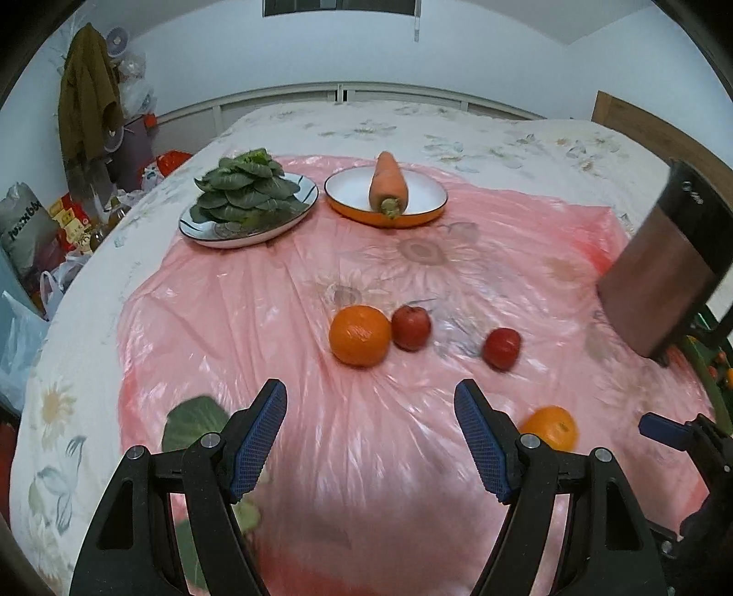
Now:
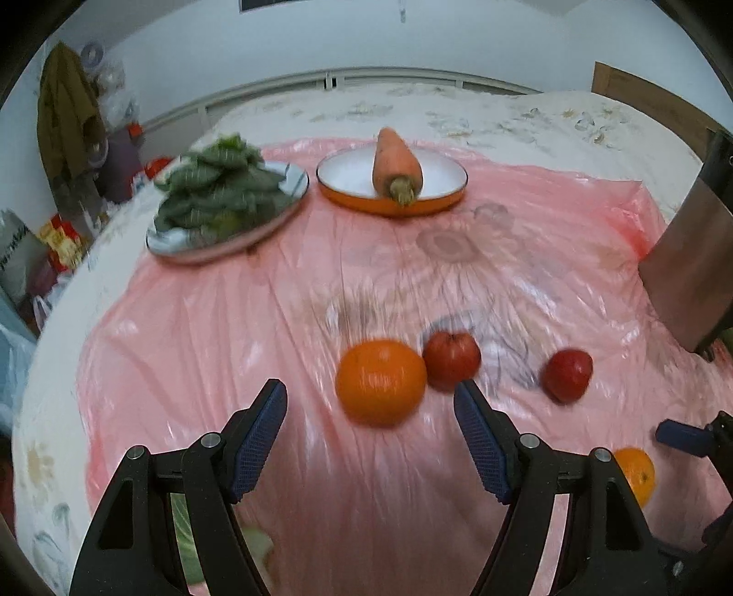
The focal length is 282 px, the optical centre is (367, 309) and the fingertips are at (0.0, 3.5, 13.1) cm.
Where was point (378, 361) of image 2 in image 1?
[359, 318]
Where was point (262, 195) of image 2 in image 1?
[281, 200]
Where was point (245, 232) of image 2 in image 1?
[264, 228]
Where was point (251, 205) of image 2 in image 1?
[272, 207]
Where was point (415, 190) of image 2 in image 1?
[401, 207]
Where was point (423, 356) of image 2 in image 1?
[391, 322]
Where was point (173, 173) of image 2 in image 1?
[209, 174]
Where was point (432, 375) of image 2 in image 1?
[396, 336]
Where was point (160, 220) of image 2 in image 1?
[196, 212]
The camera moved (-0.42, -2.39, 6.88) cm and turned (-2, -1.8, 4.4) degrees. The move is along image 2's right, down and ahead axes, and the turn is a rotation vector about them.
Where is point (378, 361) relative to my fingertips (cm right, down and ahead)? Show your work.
Match in image 1: (359, 318)
Lens distortion: small
Without the rotation = (359, 318) rotated by (2, 1.8, -4.4) degrees = (368, 308)
Shift in y = 308 - 361 = -53 px
Pixels from centre = 308 - 309 = -1 px
Depth = (focal length × move down - pixels from centre × move ahead) / shift = (282 × (-2.39) - (-1) × 6.88) / (-53) = (-673.98 - (-6.88)) / (-53) = -667.1 / (-53) = 12.6 cm
Right of the camera = (x - centre x) × depth / focal length = (378 - 367) × 12.6 / 282 = 0.5 cm
Down from the camera = (y - centre y) × depth / focal length = (361 - 309) × 12.6 / 282 = 2.3 cm
From the fingertips = (right, down, depth) - fingertips = (0.5, 2.3, 12.6) - (0.0, 3.5, 13.1) = (0.5, -1.2, -0.5) cm
Between the fingers? maybe
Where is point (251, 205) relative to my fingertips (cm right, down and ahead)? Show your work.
Match in image 1: (272, 207)
Lens distortion: too large to triangulate
Depth by eye ≈ 21.0 cm
Right of the camera ≈ -9.7 cm
Down from the camera ≈ -8.7 cm
From the fingertips = (right, down, depth) - fingertips = (-9.7, -8.7, 21.0) - (0.0, 3.5, 13.1) = (-9.7, -12.2, 7.9) cm
Between the fingers? no
